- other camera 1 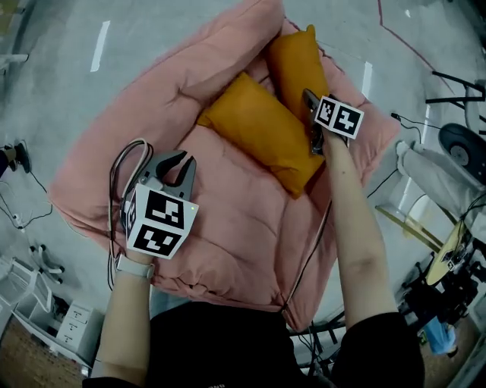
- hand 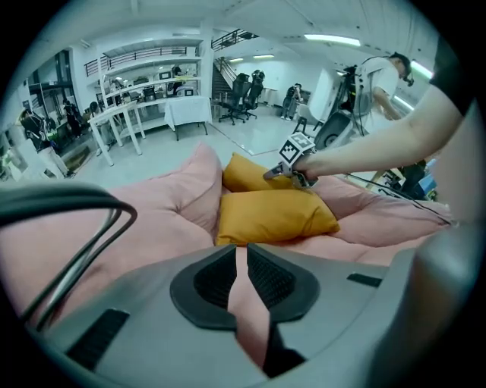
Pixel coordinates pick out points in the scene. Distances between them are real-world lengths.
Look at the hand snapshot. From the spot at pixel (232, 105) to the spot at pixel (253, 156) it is 1.52 metres.
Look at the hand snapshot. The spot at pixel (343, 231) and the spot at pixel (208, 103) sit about 2.09 metres from each other.
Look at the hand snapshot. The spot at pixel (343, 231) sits 0.27 metres from the camera.
